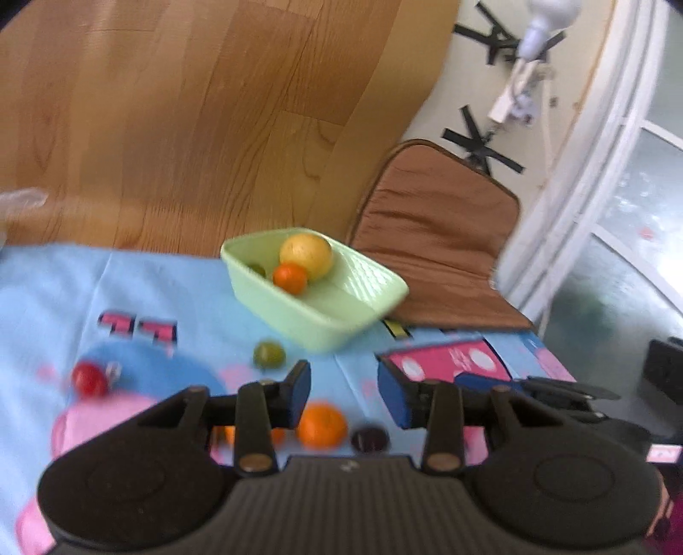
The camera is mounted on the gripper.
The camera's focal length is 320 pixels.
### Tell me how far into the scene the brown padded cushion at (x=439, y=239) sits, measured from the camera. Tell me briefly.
About 548 mm from the camera.

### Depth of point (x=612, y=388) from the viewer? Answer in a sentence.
The depth is 458 mm.

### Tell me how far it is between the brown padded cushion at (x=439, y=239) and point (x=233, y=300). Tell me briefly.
Roughly 378 mm.

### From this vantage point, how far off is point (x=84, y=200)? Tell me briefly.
Depth: 289 mm.

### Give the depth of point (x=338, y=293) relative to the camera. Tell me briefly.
409 mm, roughly.

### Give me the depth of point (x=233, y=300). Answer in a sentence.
The depth is 321 mm.

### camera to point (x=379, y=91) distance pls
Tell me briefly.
341 mm, roughly.

